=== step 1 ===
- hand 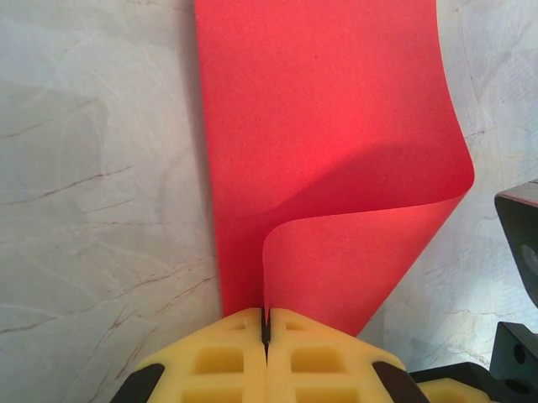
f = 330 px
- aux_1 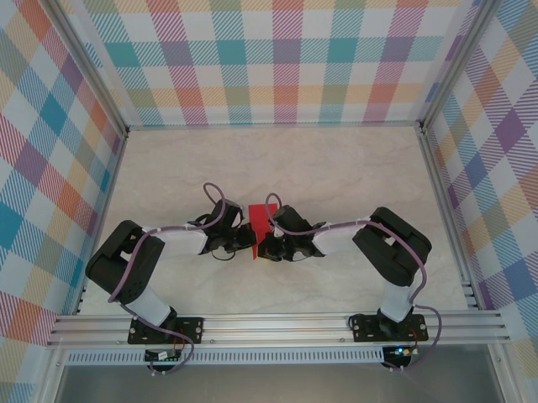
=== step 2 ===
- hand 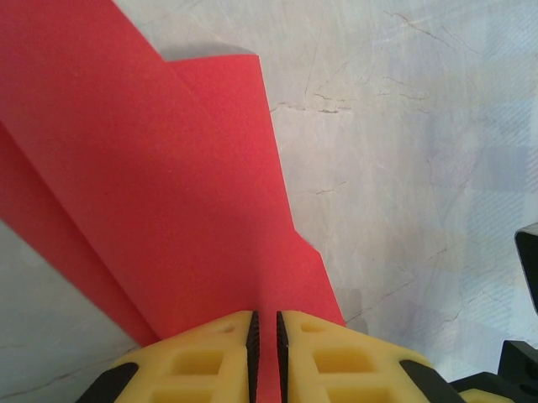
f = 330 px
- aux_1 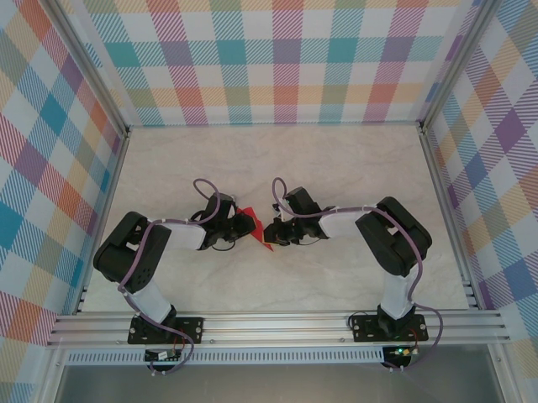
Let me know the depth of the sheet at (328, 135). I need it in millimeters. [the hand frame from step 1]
99 mm

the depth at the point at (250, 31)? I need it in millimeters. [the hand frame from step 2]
88 mm

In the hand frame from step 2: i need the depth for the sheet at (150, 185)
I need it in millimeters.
73 mm

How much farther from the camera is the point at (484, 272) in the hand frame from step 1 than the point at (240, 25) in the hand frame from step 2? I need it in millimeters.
96 mm

